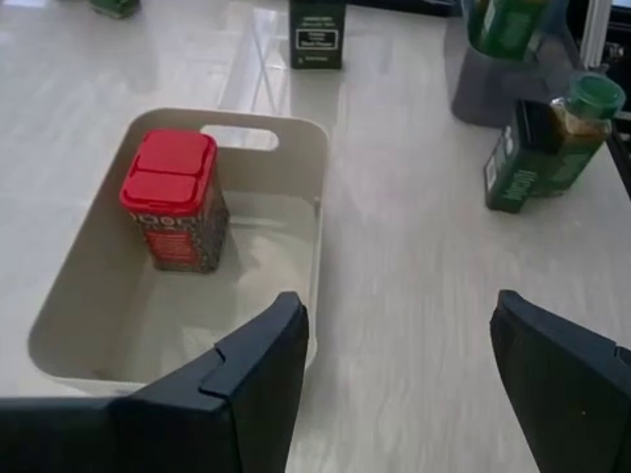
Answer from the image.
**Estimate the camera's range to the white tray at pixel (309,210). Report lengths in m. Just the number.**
0.374

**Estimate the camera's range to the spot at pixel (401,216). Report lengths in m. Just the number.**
0.376

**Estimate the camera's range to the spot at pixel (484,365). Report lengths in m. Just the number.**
0.297

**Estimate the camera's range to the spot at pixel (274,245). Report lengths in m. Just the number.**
0.352

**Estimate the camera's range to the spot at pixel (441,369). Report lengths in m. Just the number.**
0.296

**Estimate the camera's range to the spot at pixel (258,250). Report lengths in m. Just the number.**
0.348

